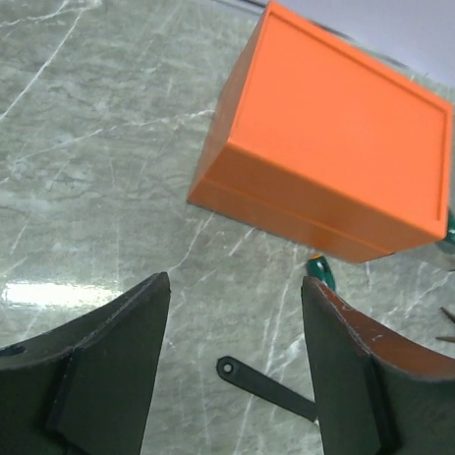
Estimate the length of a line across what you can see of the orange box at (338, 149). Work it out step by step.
Real size ~ 21.0 cm
Endpoints: (303, 243), (372, 59)
Size in the image = sqrt((372 - 303)**2 + (243 - 59)**2) = 197 px
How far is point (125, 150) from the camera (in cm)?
42.4
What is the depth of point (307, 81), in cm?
35.3
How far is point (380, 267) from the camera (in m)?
0.519
